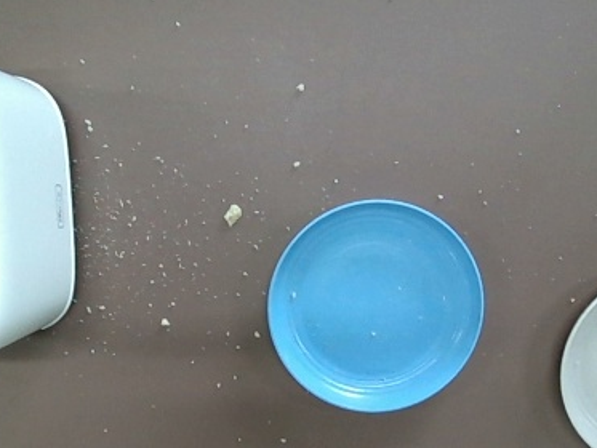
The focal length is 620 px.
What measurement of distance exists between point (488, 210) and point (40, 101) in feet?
1.34

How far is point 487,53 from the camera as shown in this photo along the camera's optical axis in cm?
57.3

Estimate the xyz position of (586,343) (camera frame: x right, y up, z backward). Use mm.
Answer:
(272, -113, -579)

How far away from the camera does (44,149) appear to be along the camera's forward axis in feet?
1.68

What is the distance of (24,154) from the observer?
0.47 meters

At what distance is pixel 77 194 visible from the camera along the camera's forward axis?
576 millimetres

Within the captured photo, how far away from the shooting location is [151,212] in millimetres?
578

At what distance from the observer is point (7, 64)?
1.869ft

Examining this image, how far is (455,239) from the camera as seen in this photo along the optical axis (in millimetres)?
556

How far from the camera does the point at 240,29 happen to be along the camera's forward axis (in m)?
0.57

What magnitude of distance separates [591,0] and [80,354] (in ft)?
1.88

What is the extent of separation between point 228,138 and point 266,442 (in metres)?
0.29

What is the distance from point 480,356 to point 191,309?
0.918ft

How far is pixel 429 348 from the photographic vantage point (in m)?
0.58

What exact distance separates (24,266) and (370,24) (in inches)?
14.14

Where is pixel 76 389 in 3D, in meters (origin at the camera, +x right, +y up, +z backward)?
(-0.216, -0.161, -0.586)

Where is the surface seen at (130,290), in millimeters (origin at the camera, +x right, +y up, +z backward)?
(-159, -63, -582)

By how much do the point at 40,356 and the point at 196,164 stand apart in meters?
0.24
